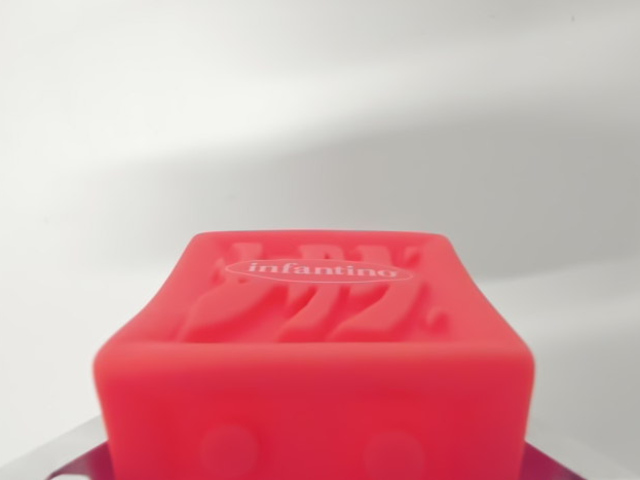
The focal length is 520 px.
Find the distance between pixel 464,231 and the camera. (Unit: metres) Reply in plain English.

That's 0.195 m.

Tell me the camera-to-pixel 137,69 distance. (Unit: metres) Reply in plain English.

Maybe 0.182 m.

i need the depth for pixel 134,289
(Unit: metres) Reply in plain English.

That's 0.206 m.

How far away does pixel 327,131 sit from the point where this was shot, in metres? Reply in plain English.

Around 0.186 m.

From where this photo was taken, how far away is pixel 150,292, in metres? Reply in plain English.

Looks like 0.206 m.

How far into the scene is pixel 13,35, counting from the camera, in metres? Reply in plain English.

I'd estimate 0.180 m.

